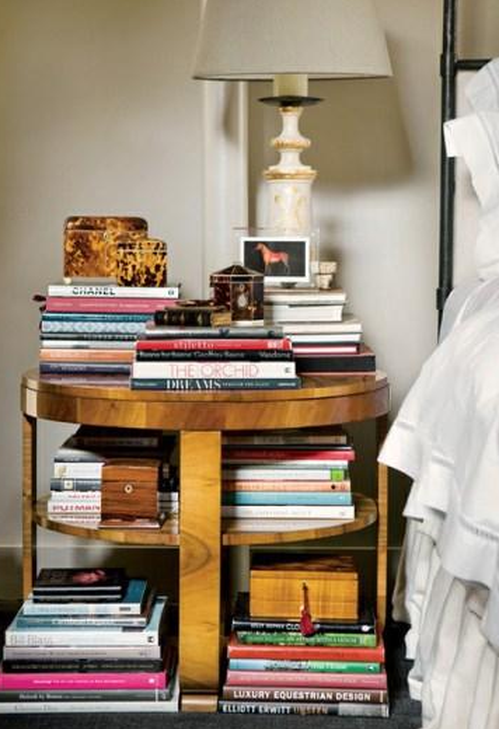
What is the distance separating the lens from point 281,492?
227cm

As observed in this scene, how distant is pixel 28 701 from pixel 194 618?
33 cm

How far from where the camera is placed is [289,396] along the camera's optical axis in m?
2.14

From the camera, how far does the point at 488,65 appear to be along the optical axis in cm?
261

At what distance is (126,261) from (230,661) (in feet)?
2.48

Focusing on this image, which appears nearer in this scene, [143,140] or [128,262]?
[128,262]

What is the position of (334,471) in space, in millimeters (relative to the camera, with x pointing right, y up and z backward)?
(155, -196, -2284)

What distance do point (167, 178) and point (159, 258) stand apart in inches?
21.8

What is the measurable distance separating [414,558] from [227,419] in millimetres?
550

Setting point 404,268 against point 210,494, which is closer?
point 210,494

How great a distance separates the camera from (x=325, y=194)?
2.88 metres

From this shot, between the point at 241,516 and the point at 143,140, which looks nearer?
the point at 241,516

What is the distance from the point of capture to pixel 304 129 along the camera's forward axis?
2869 mm

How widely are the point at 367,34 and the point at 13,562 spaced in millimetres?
1452

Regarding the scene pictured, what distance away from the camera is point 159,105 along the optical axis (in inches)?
111

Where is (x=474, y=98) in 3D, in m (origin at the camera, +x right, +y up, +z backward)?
(0.47, 0.56, -2.61)

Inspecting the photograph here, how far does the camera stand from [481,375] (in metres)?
1.74

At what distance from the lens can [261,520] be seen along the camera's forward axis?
89.0 inches

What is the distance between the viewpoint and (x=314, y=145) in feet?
9.43

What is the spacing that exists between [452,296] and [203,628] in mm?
864

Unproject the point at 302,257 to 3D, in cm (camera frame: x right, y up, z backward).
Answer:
(10, 21, -240)
